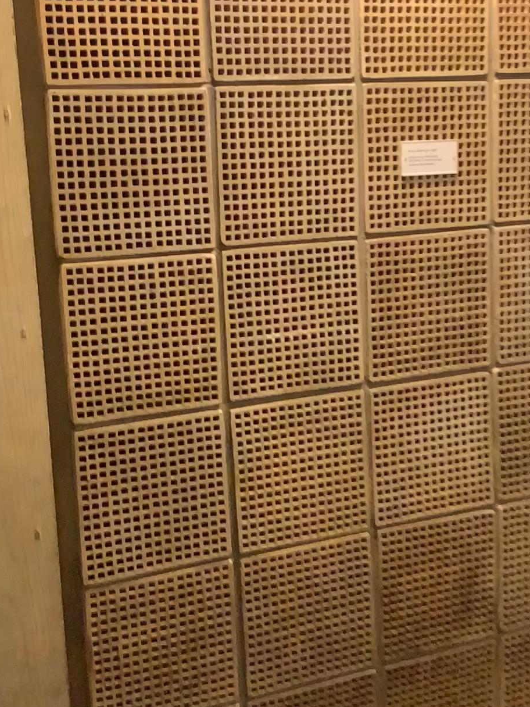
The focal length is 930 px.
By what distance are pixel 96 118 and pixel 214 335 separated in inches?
15.0

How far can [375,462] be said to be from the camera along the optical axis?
1615 mm

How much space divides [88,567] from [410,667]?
0.64m

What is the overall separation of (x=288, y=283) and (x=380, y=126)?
30 cm

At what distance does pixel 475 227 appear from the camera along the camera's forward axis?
63.6 inches

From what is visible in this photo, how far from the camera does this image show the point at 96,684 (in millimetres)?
1492

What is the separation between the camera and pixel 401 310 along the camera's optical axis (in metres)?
1.59

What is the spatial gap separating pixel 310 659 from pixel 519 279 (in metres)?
0.76

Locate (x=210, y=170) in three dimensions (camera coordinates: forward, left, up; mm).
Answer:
(1418, 85, 283)

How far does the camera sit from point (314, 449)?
1565 millimetres

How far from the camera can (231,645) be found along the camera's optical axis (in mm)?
1567

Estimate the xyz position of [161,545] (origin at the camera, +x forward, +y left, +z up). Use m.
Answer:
(1.49, 0.16, -0.30)

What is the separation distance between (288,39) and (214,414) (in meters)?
0.60

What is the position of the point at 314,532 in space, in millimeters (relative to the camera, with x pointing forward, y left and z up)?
(1590, -84, -302)

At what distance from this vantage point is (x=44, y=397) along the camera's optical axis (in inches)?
53.5

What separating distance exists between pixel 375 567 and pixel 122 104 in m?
0.90

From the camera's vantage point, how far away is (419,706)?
1739mm

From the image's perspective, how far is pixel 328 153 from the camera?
58.5 inches
